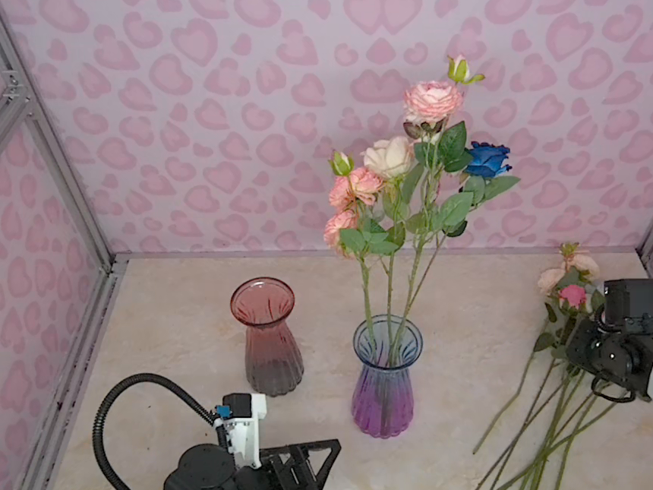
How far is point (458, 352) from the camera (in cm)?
107.4
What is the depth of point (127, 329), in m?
1.12
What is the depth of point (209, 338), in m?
1.10
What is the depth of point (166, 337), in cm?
111.3
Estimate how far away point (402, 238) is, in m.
0.81
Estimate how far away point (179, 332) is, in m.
1.11
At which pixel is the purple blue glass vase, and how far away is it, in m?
(388, 346), 0.870 m
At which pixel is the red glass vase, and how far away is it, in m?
(274, 365), 0.939 m
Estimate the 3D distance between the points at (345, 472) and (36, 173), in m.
0.77
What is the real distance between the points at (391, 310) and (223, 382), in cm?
37.9
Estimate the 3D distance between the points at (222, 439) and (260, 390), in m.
0.34
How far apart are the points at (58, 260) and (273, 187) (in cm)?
44.2
